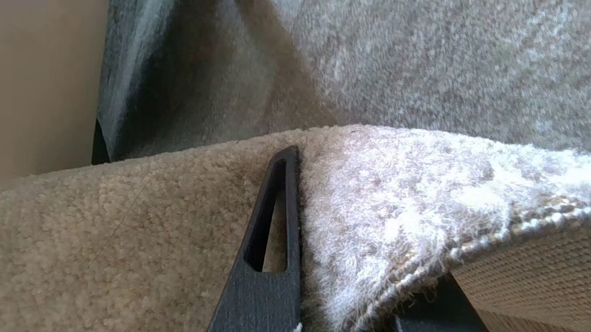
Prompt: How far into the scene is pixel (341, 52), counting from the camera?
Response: around 304mm

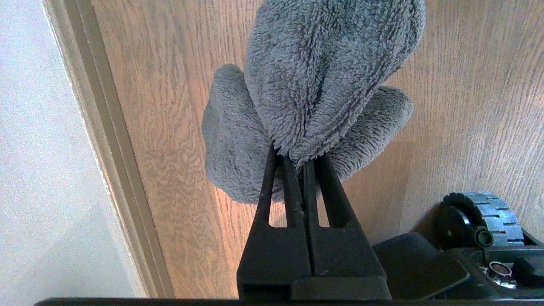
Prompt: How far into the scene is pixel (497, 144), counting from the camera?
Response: around 471mm

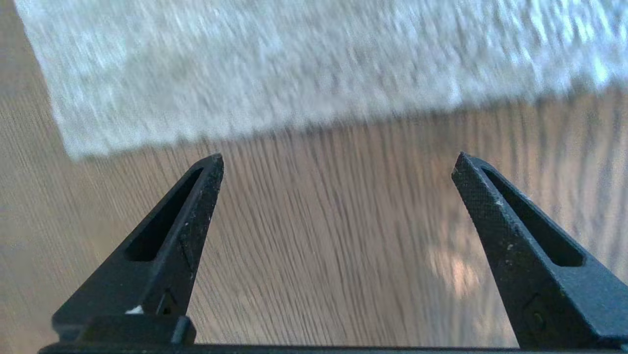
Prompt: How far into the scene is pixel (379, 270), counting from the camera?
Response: around 197mm

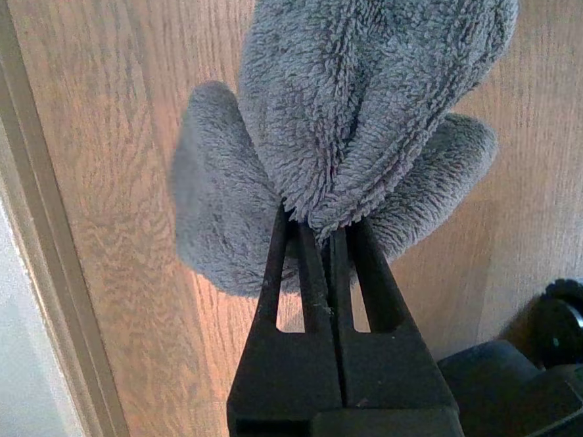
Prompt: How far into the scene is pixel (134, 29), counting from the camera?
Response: around 403mm

